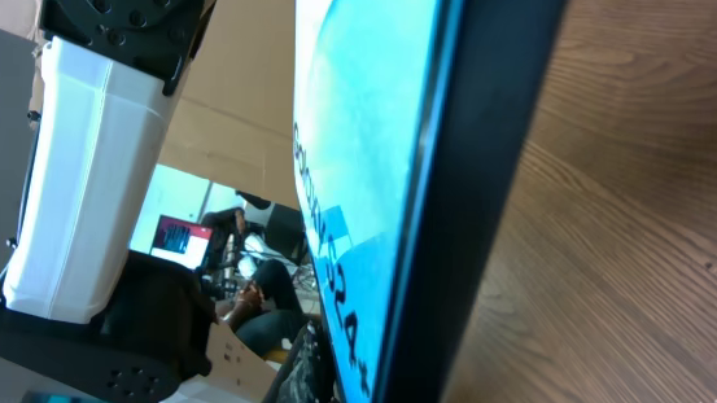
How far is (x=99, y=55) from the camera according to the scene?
0.617 ft

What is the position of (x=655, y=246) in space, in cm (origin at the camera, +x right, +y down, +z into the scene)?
(24.3, 3.7, 34.7)

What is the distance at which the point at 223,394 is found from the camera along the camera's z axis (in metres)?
0.346

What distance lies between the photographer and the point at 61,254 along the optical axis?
0.796 feet

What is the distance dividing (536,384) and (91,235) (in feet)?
1.304

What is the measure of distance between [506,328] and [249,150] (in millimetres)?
687

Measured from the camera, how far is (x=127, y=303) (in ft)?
0.960

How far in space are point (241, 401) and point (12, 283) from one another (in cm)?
19.6

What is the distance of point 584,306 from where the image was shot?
0.387 metres

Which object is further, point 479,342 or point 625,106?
point 479,342

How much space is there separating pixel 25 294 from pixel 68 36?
0.543 ft

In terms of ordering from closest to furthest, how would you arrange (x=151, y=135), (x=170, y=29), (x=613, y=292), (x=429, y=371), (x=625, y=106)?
(x=429, y=371) < (x=170, y=29) < (x=151, y=135) < (x=613, y=292) < (x=625, y=106)

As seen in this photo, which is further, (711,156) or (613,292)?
(613,292)

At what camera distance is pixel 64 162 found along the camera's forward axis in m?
0.214

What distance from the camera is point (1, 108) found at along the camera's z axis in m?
3.660

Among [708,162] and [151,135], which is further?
[708,162]

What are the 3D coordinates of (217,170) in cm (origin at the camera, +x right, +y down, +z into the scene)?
(-32.8, -7.2, 96.8)

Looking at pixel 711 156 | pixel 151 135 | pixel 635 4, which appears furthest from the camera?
pixel 635 4

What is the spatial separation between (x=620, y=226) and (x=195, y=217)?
391.2 cm

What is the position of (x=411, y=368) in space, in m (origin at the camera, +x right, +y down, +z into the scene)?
(0.007, 0.021, 0.052)

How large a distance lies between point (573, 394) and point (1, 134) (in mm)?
4866

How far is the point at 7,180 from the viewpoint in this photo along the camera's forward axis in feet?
12.647

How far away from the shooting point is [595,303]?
0.378m
